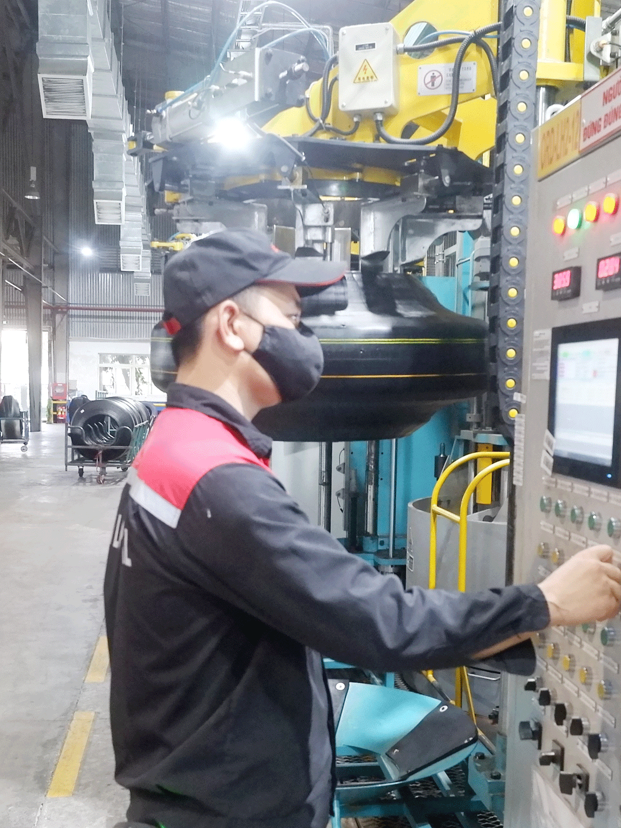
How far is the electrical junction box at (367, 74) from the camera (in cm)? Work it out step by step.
Endpoints: (366, 23), (368, 112)
True size ≈ 35.3 cm
Apparent size = √((368 - 366)² + (112 - 23)²) = 89 px
Focal length ≈ 790 px
Depth = focal length · true size / apparent size = 790 · 35.3 / 89 = 313.3 cm
